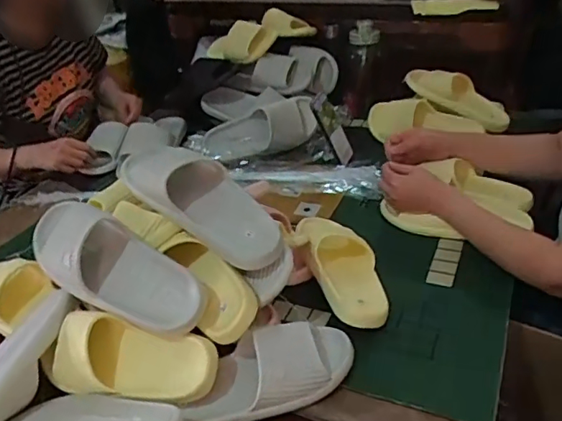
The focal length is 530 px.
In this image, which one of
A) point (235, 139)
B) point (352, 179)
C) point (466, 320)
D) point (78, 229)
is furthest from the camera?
point (235, 139)

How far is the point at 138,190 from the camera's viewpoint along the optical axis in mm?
763

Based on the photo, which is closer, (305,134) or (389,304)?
(389,304)

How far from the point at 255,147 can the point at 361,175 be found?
26.5 centimetres

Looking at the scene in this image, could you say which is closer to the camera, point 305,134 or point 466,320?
point 466,320

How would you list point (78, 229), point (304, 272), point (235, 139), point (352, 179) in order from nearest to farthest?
point (78, 229)
point (304, 272)
point (352, 179)
point (235, 139)

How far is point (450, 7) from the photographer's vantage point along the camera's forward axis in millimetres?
1298

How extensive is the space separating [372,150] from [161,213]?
0.587m

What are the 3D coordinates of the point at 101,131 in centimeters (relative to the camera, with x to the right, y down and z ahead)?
(-44.1, -19.5, 129.9)

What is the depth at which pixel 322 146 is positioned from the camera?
4.015ft

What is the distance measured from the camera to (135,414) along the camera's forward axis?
59.0cm

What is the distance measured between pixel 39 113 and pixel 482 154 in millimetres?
1061

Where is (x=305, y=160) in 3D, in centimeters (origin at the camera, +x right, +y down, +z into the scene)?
(5.7, -11.5, 121.9)

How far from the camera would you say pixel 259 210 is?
2.445 ft

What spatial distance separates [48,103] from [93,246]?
0.805 meters

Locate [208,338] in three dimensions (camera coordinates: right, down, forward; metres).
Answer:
(-0.094, 0.165, 0.677)

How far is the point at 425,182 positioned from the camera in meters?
0.887

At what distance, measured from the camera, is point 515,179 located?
1083 millimetres

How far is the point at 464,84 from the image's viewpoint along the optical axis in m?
1.262

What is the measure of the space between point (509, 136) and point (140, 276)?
746 millimetres

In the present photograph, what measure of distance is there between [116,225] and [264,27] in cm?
81.4

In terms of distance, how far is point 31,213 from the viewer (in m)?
1.129

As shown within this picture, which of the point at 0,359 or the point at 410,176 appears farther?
the point at 410,176
